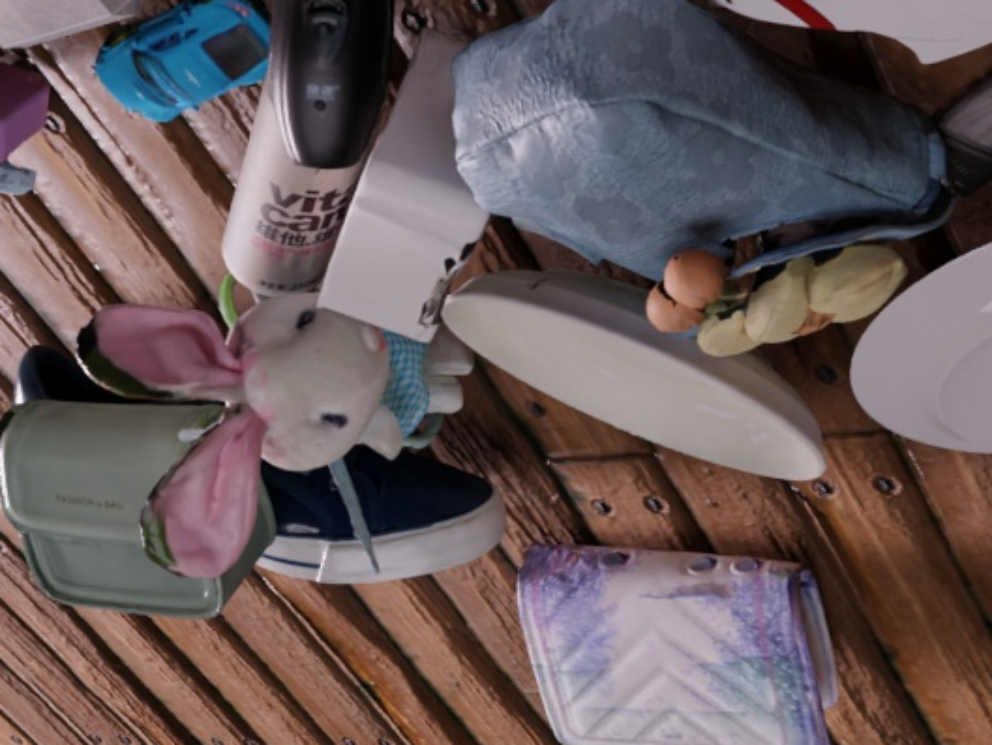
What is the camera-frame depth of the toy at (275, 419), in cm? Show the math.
Opposite edges: (79, 356), (468, 356)
Physical size across the view: about 17.9 cm
Size in pixels = 468 - 79 = 389 px
Focal length: about 1720 px
Depth = focal length * physical size / size in pixels = 1720 * 17.9 / 389 = 79.1 cm
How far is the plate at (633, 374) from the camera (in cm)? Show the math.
Opposite edges: (464, 285), (826, 466)
Physical size across the view: about 18.3 cm
Size in pixels = sqrt((826 - 464)^2 + (466 - 285)^2) = 405 px
Depth = focal length * physical size / size in pixels = 1720 * 18.3 / 405 = 77.7 cm
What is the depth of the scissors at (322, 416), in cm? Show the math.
Opposite edges: (219, 306), (453, 409)
Physical size across the view: about 12.7 cm
Size in pixels = sqrt((453 - 219)^2 + (409 - 306)^2) = 256 px
Depth = focal length * physical size / size in pixels = 1720 * 12.7 / 256 = 85.3 cm
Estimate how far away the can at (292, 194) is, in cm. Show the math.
Opposite edges: (277, 84), (224, 264)
Physical size across the view: about 8.5 cm
Size in pixels = sqrt((277 - 224)^2 + (264 - 84)^2) = 188 px
Depth = focal length * physical size / size in pixels = 1720 * 8.5 / 188 = 77.8 cm
